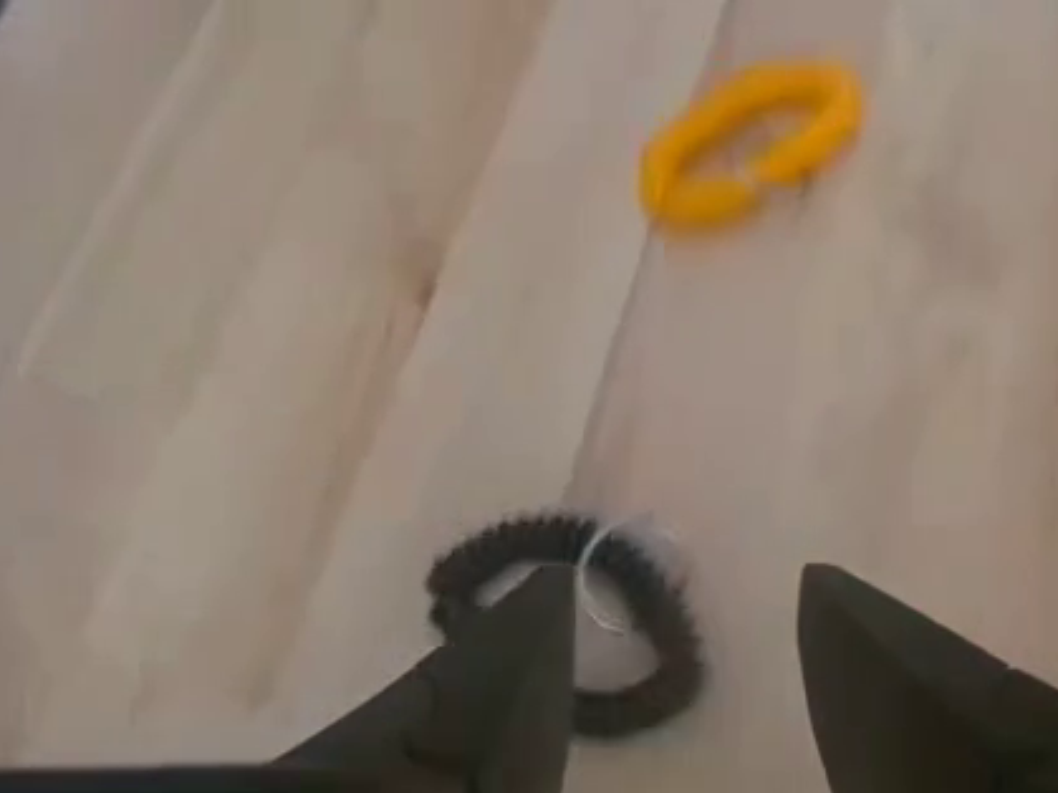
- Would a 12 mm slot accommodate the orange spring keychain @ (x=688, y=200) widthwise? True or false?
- False.
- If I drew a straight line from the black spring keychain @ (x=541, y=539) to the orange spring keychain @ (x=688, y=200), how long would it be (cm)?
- 8.9 cm.
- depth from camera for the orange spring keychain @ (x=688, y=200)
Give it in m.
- 0.198 m.
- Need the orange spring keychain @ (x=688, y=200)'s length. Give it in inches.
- 2.5 in.
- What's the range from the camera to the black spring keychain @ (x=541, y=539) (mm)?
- 177 mm.
